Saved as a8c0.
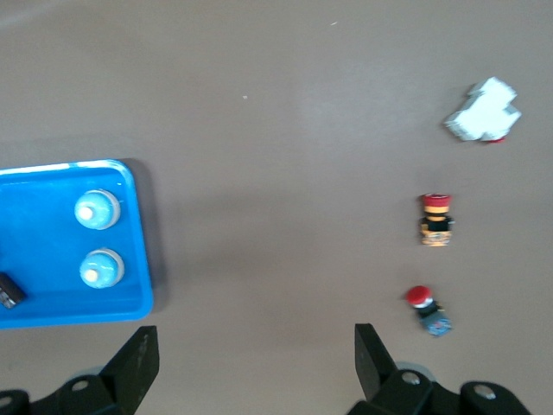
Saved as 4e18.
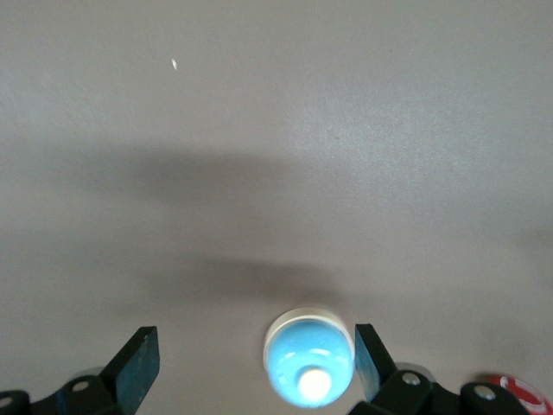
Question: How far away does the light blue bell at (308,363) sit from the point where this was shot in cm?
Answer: 21.1

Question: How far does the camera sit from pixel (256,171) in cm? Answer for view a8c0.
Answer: 52.6

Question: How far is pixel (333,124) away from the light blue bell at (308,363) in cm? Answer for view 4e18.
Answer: 15.5

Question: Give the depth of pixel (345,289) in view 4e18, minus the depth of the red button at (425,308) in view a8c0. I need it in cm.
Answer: -28.6

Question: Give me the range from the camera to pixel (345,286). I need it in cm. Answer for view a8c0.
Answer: 55.1

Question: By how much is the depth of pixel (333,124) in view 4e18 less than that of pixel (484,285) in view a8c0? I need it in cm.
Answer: 31.9

